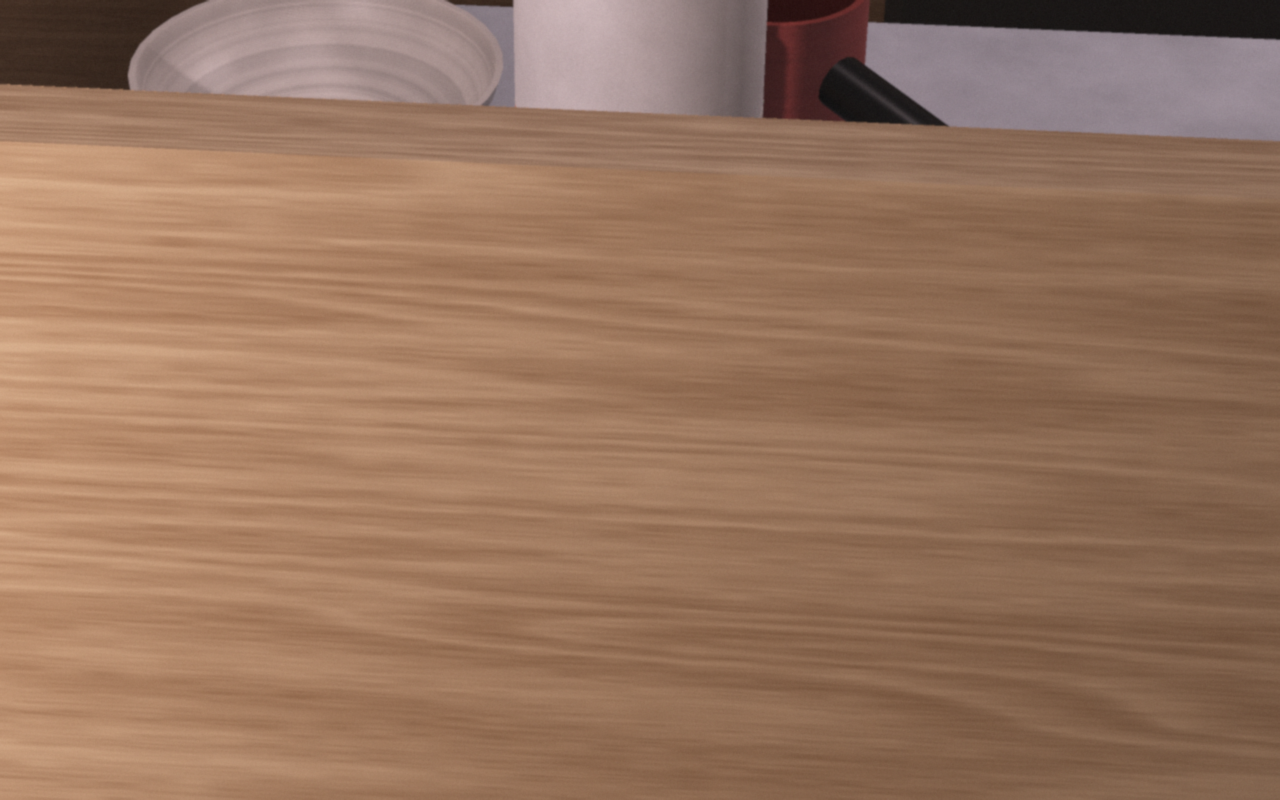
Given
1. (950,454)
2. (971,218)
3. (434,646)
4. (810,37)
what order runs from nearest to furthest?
(971,218) < (950,454) < (434,646) < (810,37)

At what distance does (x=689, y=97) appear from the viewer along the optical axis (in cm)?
89.0

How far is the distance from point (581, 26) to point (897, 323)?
0.431m

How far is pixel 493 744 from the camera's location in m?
0.529

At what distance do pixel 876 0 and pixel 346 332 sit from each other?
9.096 feet

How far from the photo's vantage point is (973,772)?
1.722ft

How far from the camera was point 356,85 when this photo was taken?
1.250 m

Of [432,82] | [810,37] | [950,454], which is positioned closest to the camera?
[950,454]

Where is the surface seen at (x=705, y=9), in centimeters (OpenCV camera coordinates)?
(2.2, -12.9, 87.4)

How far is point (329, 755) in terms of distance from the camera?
0.534 meters

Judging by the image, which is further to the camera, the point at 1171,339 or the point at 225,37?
the point at 225,37

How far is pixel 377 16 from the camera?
1.257m

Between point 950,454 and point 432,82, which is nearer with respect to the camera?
point 950,454

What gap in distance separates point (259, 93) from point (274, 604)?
760 millimetres

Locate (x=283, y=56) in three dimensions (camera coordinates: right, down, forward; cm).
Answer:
(-16.9, -16.3, 125.3)

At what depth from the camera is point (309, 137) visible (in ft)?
1.502

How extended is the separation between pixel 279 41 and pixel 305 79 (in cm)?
2.3

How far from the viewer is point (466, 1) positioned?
124.77 inches

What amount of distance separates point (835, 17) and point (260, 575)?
2.143 ft

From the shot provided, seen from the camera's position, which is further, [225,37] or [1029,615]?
[225,37]

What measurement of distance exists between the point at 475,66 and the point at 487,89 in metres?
0.051

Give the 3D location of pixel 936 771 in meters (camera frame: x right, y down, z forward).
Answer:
(0.059, 0.074, 0.525)

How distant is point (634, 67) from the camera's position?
880 mm
